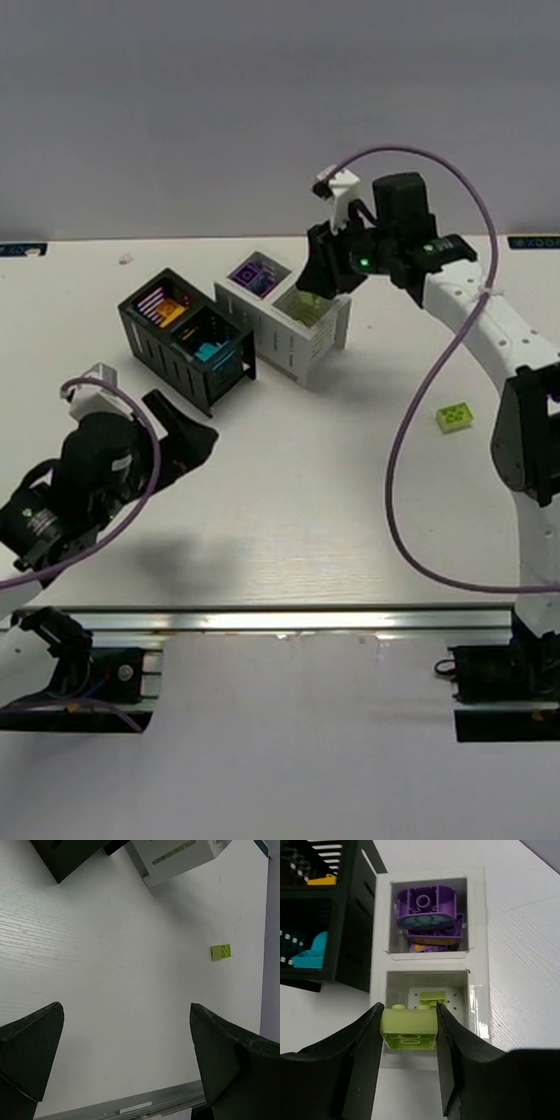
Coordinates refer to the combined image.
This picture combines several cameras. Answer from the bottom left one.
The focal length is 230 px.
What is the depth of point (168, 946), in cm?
43.3
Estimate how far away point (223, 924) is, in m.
0.56
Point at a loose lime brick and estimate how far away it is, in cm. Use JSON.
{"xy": [220, 951], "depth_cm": 50.9}
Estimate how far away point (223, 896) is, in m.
0.56
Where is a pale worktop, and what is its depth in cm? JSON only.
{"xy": [97, 957], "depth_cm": 33.6}
